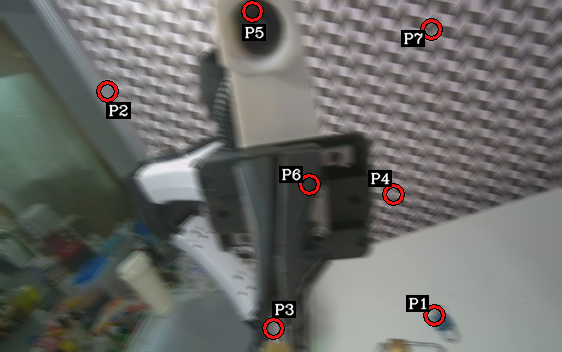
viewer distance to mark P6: 14.0 cm
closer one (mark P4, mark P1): mark P1
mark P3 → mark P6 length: 6.6 cm
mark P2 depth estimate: 65.4 cm
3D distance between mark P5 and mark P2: 65.8 cm
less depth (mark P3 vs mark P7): mark P3
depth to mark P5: 12.9 cm
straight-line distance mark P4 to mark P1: 30.3 cm
